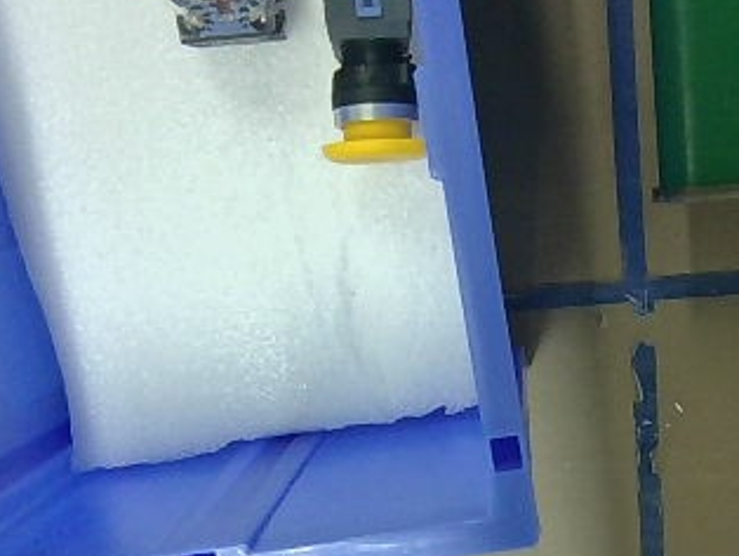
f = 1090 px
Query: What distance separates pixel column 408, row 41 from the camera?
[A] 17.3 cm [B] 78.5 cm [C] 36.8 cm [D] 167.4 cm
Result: [C]
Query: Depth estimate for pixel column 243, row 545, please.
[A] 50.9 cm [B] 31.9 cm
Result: [B]
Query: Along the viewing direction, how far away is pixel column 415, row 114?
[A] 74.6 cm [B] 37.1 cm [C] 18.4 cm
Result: [B]
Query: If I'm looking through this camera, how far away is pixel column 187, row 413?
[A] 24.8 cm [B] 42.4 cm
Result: [B]
